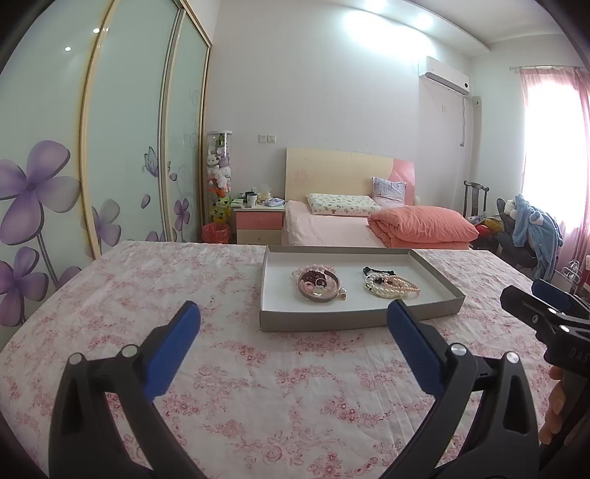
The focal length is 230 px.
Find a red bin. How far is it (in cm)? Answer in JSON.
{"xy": [216, 233], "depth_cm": 194.6}
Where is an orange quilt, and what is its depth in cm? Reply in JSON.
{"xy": [423, 223], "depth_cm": 123.1}
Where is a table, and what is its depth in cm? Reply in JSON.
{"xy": [148, 280], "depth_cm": 35.0}
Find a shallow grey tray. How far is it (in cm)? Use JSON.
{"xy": [316, 320], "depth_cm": 26.8}
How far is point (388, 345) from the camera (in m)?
0.250
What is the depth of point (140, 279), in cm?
35.1
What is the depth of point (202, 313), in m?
0.293
